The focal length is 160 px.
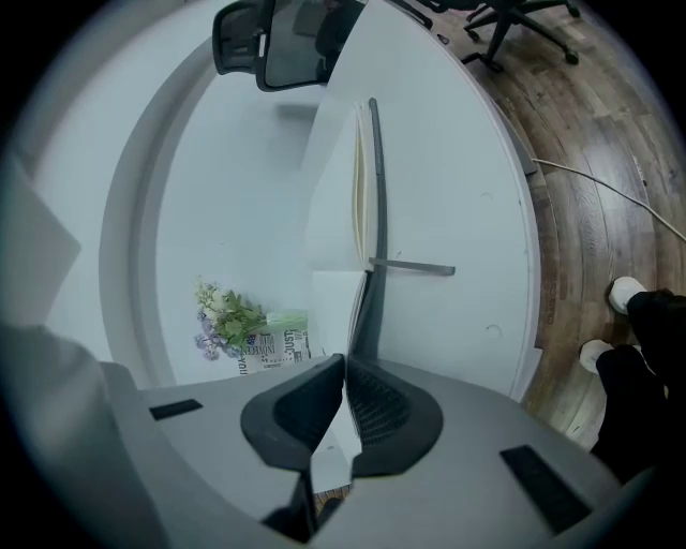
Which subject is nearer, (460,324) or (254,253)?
(460,324)

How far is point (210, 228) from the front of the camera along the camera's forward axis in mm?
474

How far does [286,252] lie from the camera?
570 mm

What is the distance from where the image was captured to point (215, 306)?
0.357 meters

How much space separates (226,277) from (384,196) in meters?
0.588

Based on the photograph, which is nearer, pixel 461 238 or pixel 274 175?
pixel 461 238

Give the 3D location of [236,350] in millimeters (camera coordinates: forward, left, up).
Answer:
(383, 305, -209)

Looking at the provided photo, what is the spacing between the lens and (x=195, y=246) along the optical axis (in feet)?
1.489

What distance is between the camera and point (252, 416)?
0.139 feet

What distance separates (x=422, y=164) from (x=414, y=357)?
13.4cm

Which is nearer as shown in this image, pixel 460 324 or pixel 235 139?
pixel 460 324

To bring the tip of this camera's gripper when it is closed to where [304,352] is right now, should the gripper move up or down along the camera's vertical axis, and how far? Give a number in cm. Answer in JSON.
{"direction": "down", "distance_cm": 22.2}

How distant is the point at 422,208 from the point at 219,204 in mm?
681

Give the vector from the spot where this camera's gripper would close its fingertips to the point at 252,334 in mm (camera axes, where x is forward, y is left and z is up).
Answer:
(391, 311, -147)

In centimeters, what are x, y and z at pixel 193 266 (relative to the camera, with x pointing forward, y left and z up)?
(45.1, 53.7, 3.4)

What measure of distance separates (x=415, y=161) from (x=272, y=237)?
0.557 m

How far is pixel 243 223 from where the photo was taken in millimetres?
516

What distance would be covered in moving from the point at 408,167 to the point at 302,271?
53.4 centimetres

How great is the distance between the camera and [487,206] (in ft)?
0.160

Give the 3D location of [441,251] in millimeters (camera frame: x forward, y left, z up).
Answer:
(88, -57, 15)

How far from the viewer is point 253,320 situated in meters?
0.440

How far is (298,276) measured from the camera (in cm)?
58.4

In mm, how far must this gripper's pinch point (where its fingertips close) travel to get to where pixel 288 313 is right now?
417

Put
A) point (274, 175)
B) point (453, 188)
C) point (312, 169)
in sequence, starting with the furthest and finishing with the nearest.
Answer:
1. point (274, 175)
2. point (312, 169)
3. point (453, 188)

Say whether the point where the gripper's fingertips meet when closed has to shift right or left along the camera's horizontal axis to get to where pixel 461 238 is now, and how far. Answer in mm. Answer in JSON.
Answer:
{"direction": "right", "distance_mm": 59}

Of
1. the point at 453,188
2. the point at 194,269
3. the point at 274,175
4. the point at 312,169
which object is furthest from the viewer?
the point at 274,175

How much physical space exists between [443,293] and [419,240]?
0.036m
